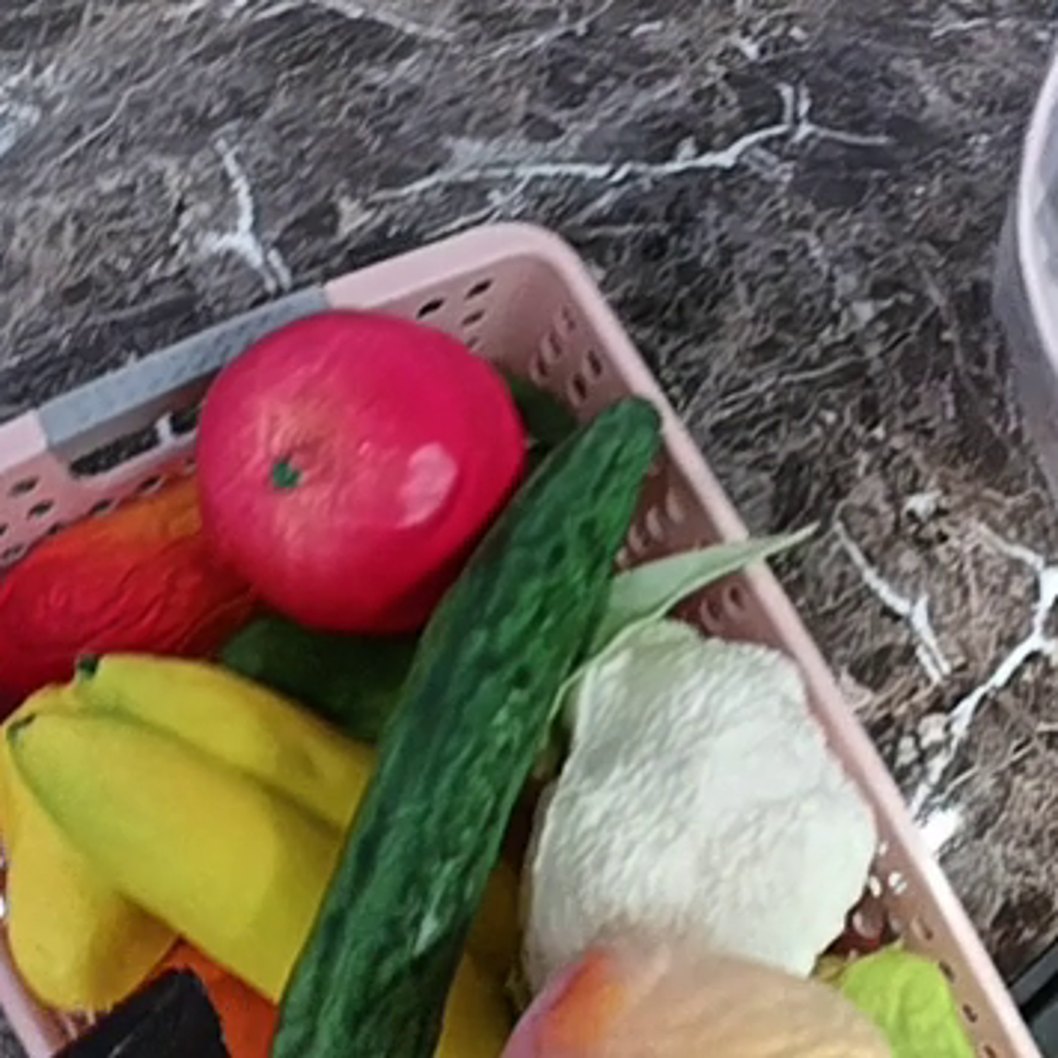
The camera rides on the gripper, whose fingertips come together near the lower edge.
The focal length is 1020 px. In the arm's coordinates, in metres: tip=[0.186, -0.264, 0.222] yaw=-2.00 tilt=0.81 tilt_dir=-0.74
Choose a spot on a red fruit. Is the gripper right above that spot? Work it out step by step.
Red fruit: at (361, 441)
Going straight down, the gripper lands at: (483, 935)
Offset right in the image ≈ -0.030 m
Offset up in the image ≈ 0.099 m
Image right, in the arm's axes = (cos(yaw), sin(yaw)) = (cos(-2.00), sin(-2.00)) = (-0.416, -0.909)
Image up, in the arm's axes = (-sin(yaw), cos(yaw)) = (0.909, -0.416)
Move = offset right * image right + offset up * image up = -0.030 * (-0.416, -0.909) + 0.099 * (0.909, -0.416) = (0.102, -0.014) m
Goal = tip + move = (0.186, -0.264) + (0.102, -0.014) = (0.288, -0.278) m
Distance to move = sqrt(0.102^2 + (-0.014)^2) = 0.103 m
Lined up (within 0.02 m)? 0.103 >= 0.02, so no
